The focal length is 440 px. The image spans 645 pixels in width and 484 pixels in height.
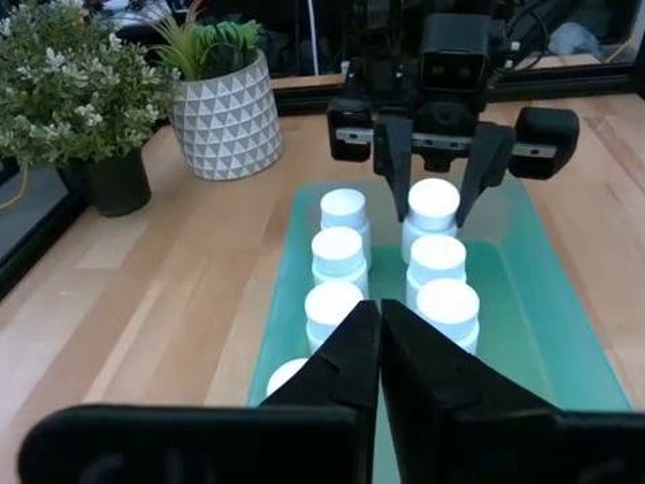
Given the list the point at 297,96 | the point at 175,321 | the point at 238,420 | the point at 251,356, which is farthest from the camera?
the point at 297,96

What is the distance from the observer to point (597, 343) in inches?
8.94

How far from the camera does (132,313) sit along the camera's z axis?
1.267 ft

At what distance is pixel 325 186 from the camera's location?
1.250ft

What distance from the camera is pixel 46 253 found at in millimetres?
475

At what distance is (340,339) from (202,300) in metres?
0.329

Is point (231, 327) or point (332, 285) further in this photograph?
point (231, 327)

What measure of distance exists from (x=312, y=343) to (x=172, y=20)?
0.381m

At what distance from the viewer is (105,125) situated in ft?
1.355

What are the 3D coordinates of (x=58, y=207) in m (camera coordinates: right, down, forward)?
(-0.314, -0.041, 0.517)

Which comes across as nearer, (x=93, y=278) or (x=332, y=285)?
(x=332, y=285)

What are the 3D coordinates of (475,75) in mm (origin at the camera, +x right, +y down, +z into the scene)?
(112, -121, 316)

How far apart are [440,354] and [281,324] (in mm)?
222

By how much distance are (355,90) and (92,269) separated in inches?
17.90

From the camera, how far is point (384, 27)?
580 mm

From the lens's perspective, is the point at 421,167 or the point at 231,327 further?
the point at 421,167

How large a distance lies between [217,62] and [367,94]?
0.263 meters

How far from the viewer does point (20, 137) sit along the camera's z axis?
40.0 centimetres

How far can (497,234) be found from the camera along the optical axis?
38.7 cm

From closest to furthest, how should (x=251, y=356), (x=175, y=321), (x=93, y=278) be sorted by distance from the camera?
(x=251, y=356), (x=175, y=321), (x=93, y=278)

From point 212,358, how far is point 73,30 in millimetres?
323

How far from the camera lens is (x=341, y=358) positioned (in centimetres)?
7.3

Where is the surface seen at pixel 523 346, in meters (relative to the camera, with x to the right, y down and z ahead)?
(0.145, 0.075, 0.310)
